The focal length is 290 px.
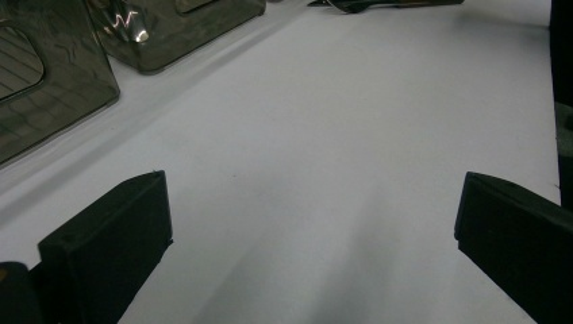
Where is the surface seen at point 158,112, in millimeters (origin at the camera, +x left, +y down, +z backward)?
(82, -32, -187)

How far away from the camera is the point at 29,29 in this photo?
0.13 m

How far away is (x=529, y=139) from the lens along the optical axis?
206 mm

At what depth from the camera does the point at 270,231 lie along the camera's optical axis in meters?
0.14

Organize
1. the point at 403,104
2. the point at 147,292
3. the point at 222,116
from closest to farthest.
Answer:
1. the point at 147,292
2. the point at 222,116
3. the point at 403,104

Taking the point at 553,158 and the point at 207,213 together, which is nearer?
the point at 207,213

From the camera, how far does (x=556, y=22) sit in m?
0.33

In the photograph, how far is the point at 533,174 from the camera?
0.18 m

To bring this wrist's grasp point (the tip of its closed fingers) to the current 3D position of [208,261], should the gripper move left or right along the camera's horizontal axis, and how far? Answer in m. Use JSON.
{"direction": "left", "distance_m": 0.044}

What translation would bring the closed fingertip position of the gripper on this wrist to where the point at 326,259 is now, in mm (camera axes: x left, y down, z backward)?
(-9, 38, -22)

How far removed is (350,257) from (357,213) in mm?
24

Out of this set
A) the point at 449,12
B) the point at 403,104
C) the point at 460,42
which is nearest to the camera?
the point at 403,104

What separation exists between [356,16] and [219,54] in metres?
0.16

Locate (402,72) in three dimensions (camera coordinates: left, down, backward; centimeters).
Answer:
(-9.7, -7.6, -24.6)

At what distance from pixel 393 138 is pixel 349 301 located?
0.364 ft

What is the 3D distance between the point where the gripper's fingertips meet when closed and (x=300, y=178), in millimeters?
50

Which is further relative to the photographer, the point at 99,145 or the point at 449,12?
the point at 449,12

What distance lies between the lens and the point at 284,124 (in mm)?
191

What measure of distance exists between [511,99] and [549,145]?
5.1 centimetres

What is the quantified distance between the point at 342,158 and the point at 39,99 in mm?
164

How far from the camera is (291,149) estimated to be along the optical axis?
178 millimetres

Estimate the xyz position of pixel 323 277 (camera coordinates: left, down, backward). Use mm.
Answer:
(-16, 51, -130)

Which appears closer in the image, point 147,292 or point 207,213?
point 147,292

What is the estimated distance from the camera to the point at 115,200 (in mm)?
71

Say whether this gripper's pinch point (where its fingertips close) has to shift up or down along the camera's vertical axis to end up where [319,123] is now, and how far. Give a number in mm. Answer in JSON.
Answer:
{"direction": "up", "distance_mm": 33}

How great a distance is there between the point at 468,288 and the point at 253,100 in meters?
0.16

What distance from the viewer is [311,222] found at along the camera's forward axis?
14.7 cm
